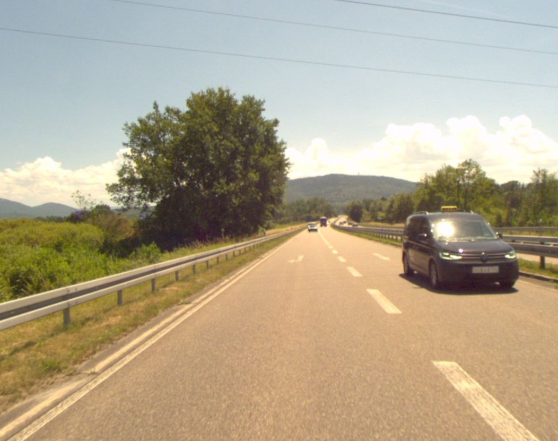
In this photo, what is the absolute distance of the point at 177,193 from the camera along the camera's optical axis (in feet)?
160

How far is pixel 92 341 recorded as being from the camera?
717 centimetres

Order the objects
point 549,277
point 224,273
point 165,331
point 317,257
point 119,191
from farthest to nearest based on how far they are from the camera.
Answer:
point 119,191 > point 317,257 > point 224,273 > point 549,277 > point 165,331

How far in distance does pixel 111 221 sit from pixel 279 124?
1237 inches

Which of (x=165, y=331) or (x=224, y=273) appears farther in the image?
(x=224, y=273)

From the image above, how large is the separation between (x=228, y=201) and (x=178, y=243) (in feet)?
26.8

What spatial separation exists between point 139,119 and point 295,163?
17127 mm

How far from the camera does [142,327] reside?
26.6 ft

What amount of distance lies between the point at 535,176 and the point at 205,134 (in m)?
40.2

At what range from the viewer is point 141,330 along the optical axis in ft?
25.8

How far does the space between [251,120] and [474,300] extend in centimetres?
4400

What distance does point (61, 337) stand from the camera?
23.5 ft

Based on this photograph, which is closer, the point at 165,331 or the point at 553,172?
the point at 165,331

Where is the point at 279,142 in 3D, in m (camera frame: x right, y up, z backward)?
(0.26, 8.55, -53.61)

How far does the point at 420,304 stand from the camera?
31.1 ft

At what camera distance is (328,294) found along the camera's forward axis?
11.3 meters

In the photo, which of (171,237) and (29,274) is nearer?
(29,274)

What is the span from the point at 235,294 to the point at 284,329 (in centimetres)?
440

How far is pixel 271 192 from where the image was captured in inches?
2216

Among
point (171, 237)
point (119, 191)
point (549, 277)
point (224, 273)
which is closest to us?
point (549, 277)

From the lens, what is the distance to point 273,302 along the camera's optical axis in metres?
10.4

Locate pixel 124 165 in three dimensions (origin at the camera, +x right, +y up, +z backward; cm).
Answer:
(-1452, 521, -4688)

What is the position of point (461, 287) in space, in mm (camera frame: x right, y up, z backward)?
(4624, -1685, -11885)
